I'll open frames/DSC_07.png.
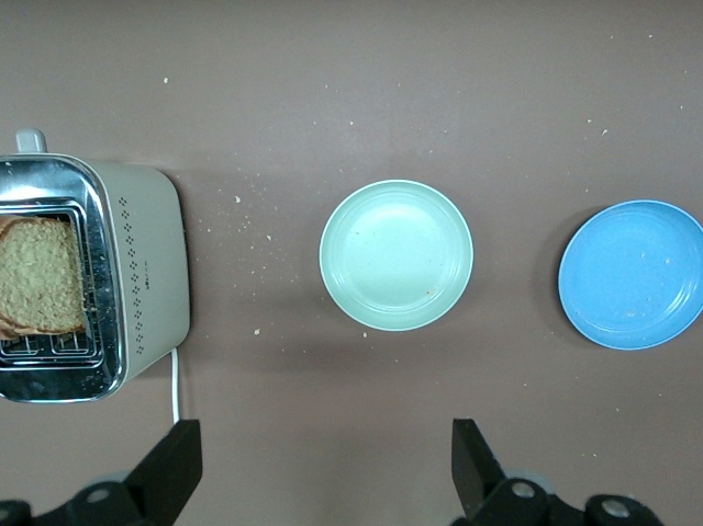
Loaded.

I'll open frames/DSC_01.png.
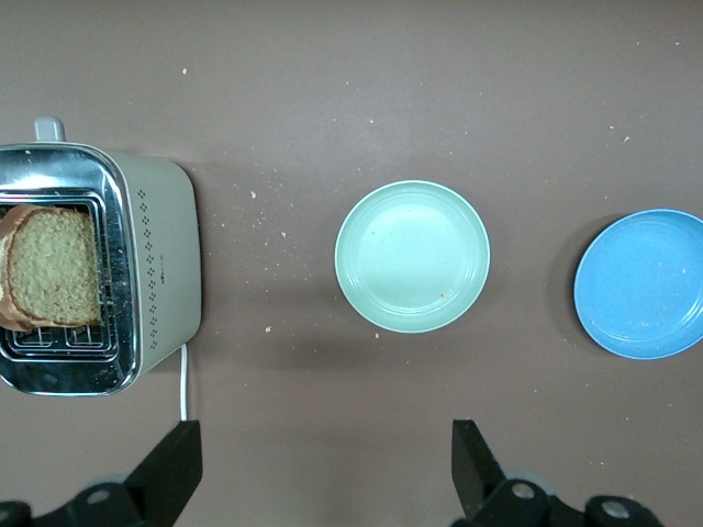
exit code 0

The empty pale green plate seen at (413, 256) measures 20.0 cm across.
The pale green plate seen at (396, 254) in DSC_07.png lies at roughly 56.9 cm from the camera.
